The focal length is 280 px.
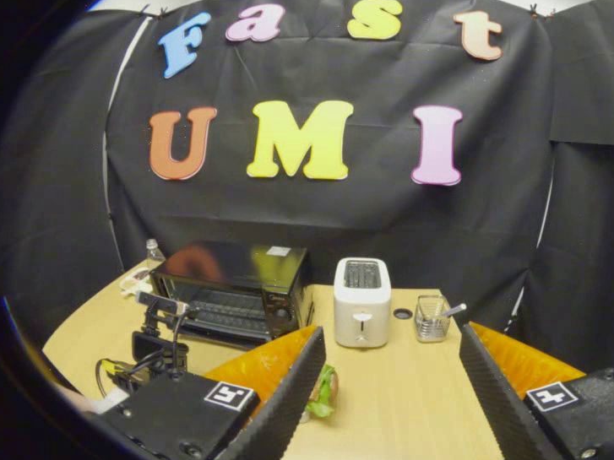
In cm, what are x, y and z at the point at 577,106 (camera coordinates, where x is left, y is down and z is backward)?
(-87.3, -50.2, -47.3)

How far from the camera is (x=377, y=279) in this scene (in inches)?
22.35

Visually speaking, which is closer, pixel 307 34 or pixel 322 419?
pixel 322 419

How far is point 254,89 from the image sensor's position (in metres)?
0.84

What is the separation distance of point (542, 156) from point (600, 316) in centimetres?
68.3

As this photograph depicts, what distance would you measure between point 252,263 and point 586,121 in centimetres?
112.1

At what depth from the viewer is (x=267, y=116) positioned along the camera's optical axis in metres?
0.85

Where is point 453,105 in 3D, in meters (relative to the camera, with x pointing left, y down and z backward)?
(-0.449, -0.474, -0.704)

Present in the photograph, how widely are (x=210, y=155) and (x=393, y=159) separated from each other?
63.6cm

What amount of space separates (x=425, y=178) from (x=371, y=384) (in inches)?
26.62

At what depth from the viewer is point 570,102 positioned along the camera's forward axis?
501 millimetres

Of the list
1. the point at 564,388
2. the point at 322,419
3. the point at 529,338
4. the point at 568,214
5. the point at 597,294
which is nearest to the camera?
the point at 564,388

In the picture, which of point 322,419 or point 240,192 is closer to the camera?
point 322,419

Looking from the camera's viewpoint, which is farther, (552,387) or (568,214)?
(568,214)

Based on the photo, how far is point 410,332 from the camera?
577 mm

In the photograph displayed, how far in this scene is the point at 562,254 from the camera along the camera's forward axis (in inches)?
23.77

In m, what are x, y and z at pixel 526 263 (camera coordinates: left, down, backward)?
(-0.814, 0.157, -0.770)

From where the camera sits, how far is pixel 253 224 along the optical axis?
0.93 meters

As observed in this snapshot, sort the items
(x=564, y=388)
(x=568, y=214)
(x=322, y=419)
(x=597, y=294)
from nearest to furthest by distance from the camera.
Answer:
(x=564, y=388) < (x=322, y=419) < (x=597, y=294) < (x=568, y=214)

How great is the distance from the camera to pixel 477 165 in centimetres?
73.9

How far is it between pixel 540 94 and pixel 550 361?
44.25 inches

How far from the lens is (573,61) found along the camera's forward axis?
420 millimetres

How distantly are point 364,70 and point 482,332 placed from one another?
3.060 feet
